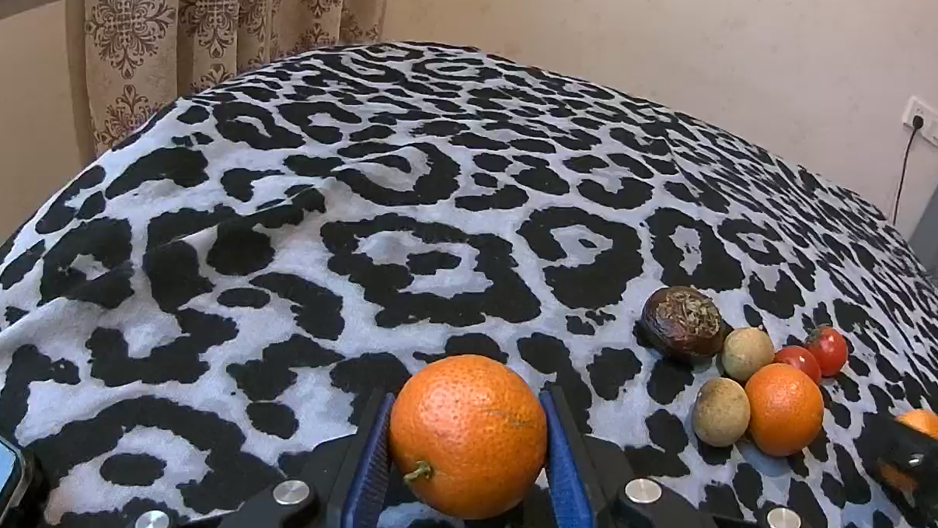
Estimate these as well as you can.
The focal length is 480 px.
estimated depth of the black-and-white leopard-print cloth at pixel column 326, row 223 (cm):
21.4
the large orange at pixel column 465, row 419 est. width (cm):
3.6
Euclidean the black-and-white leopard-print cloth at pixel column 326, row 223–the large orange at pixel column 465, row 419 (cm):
14.5
